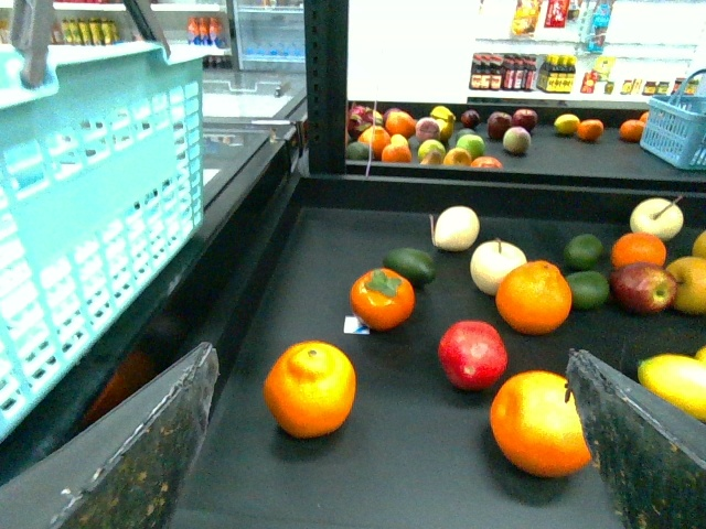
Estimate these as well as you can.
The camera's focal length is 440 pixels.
Query: For this image, determine the depth of pixel (458, 339).
Result: Approximately 0.527 m.
Query: For this image, determine the depth of pixel (62, 500).
Result: Approximately 0.058 m.
Query: For this image, determine the depth of pixel (547, 476).
Result: Approximately 0.418 m.
Query: For this image, determine the depth of pixel (471, 396).
Result: Approximately 0.527 m.
Query: For this image, determine the depth of pixel (291, 478).
Result: Approximately 0.434 m.
Query: For this image, determine the depth of pixel (437, 155).
Result: Approximately 1.090 m.
Query: Length of the straight line joining pixel (471, 396) and pixel (291, 478)?
Result: Approximately 0.230 m.
